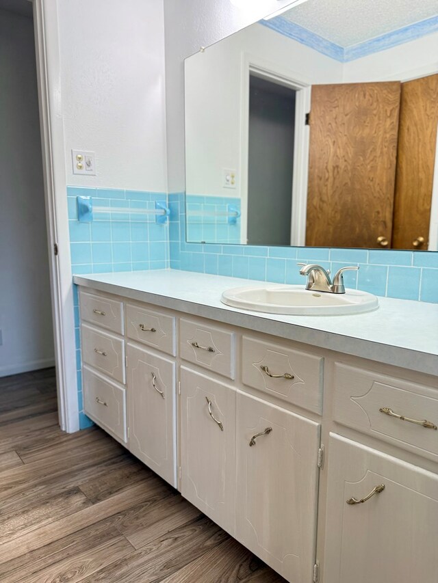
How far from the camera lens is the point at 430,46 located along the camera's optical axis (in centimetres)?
124

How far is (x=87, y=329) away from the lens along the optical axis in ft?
6.70

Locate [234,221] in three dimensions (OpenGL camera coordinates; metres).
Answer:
(0.07, 0.34, -2.00)

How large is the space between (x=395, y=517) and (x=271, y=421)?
0.36 metres

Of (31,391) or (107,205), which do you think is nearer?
(107,205)

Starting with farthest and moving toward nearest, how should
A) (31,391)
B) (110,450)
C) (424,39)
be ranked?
(31,391) → (110,450) → (424,39)

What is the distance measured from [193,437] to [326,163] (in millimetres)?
1106

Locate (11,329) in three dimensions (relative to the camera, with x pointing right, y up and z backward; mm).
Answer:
(-1493, -276, -2967)

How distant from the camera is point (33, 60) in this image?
9.32 ft

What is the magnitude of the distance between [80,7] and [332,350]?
203 cm

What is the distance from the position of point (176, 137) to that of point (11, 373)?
206 centimetres

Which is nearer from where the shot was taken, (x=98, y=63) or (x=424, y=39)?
(x=424, y=39)

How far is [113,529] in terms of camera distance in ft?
4.76

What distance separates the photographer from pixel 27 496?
5.37 ft

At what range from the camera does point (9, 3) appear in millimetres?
2580

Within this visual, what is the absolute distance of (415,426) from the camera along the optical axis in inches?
31.4

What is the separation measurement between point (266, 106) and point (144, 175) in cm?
83

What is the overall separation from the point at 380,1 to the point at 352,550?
160 cm

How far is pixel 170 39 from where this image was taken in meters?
2.24

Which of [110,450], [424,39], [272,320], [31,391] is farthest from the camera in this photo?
[31,391]

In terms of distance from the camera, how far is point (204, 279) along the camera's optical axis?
1.90 m

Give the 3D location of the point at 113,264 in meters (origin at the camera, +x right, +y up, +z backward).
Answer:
(-0.57, 0.14, -2.21)

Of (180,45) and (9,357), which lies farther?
(9,357)
